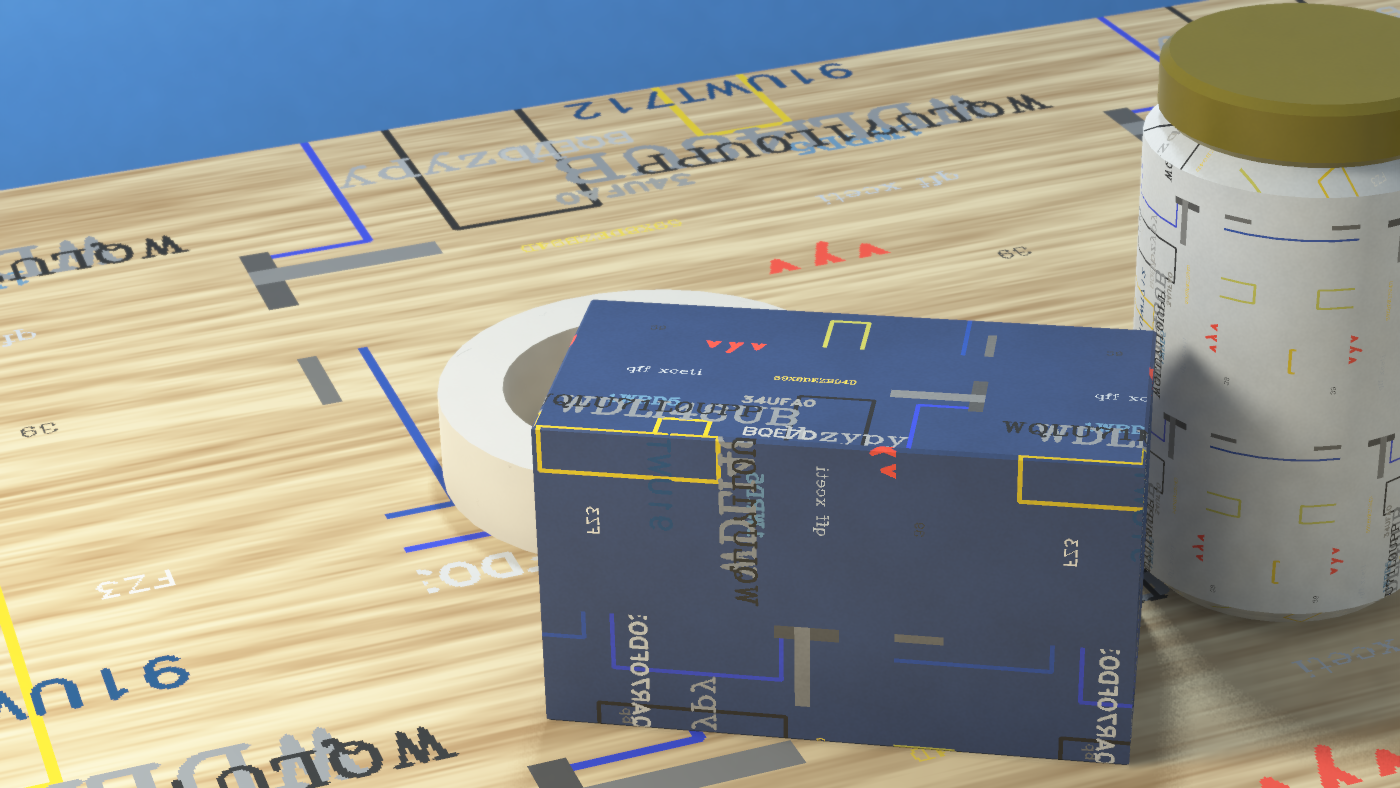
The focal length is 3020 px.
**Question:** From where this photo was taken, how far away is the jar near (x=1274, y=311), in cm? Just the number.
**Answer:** 67.7

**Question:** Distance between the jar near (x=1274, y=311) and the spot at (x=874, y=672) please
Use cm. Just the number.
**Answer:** 12.1

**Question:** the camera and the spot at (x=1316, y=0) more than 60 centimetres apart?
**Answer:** Yes.

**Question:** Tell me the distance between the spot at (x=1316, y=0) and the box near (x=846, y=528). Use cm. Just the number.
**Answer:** 51.1

